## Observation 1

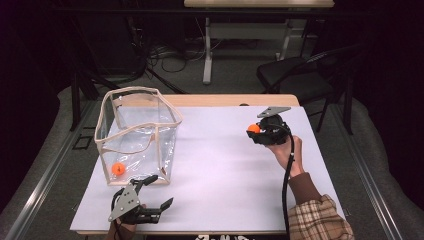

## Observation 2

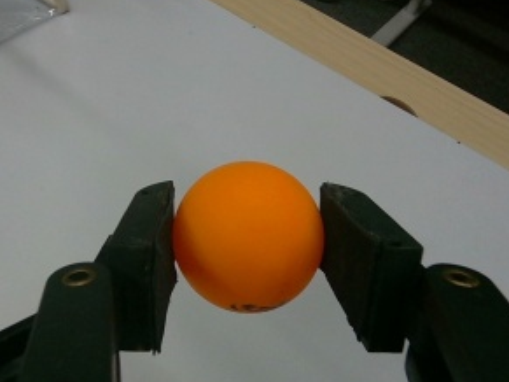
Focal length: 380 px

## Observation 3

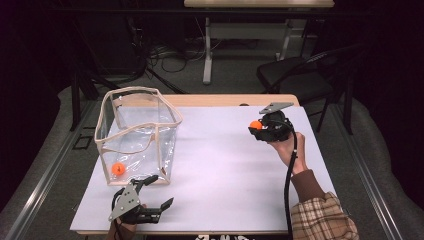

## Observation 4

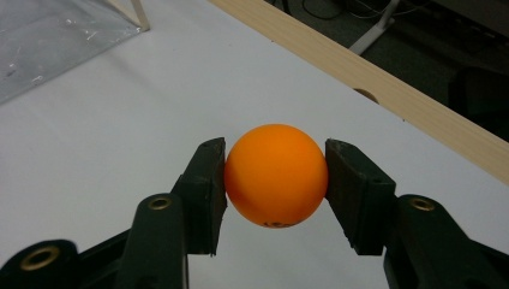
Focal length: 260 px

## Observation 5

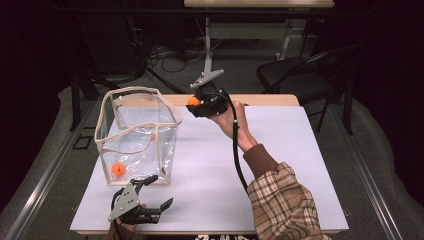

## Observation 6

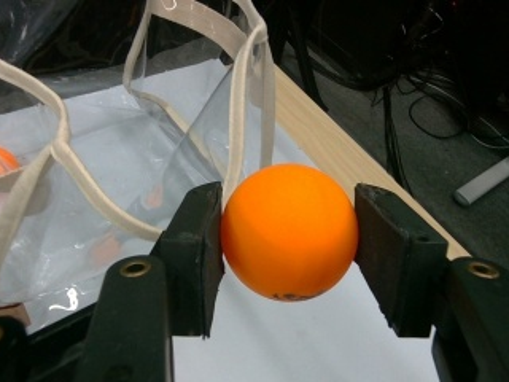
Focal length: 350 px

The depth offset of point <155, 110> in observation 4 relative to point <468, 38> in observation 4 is -1203 millimeters.
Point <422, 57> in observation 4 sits 1373 millimeters from the camera.
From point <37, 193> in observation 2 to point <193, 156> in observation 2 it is 105 millimeters.
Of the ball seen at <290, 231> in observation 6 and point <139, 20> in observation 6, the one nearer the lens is the ball seen at <290, 231> in observation 6.
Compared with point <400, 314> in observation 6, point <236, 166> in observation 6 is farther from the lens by 115 millimeters.
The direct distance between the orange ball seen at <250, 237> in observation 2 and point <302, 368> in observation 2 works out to 156 millimeters.
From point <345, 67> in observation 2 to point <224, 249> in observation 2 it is 331 millimeters.
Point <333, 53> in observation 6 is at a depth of 1582 millimeters.
